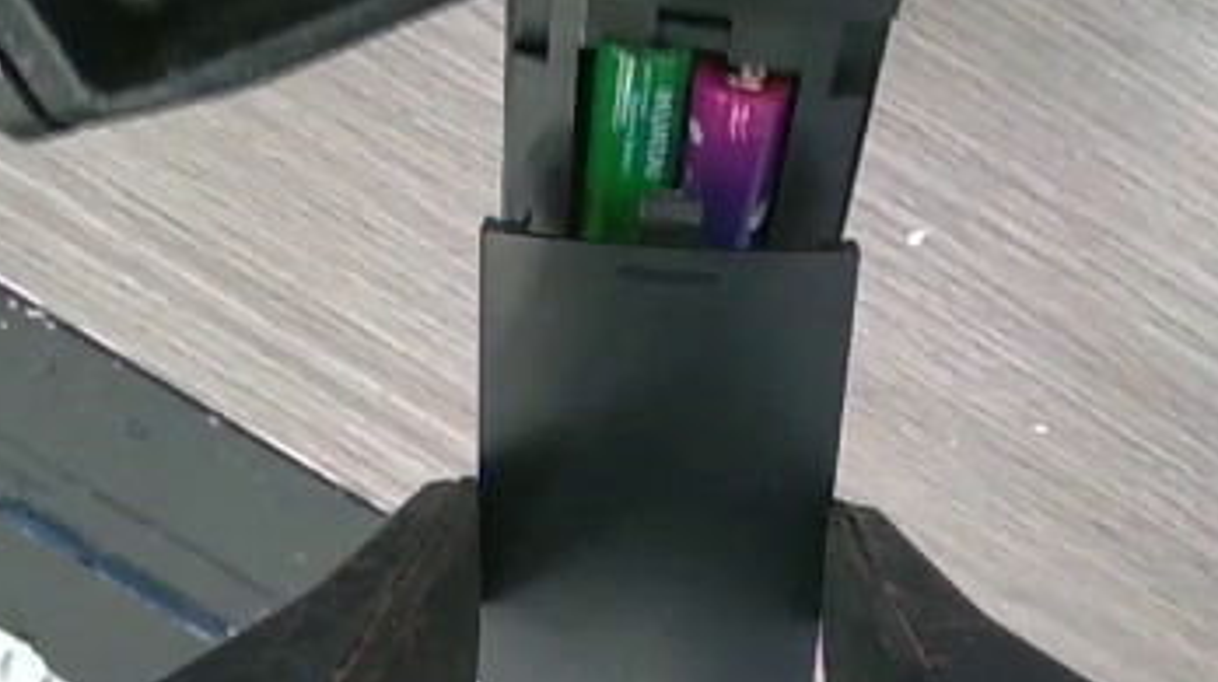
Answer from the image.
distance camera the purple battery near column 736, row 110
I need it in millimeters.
132 millimeters
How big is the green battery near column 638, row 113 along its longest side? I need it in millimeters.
19 millimeters
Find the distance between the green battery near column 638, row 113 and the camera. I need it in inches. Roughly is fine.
5 inches
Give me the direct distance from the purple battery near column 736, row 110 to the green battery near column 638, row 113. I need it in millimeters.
10 millimeters
